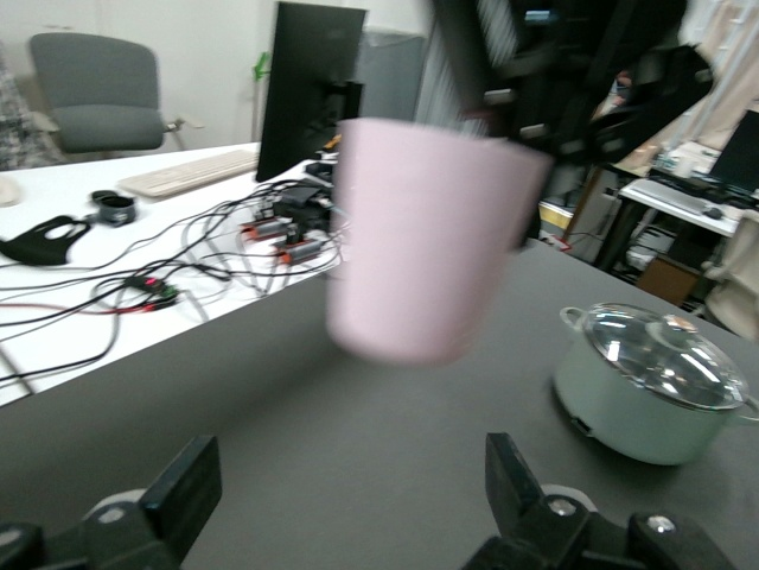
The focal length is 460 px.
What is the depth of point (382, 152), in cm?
17.9
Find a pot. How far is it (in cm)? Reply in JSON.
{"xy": [642, 382], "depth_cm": 62.0}
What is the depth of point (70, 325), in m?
0.68
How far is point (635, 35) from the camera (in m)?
0.23
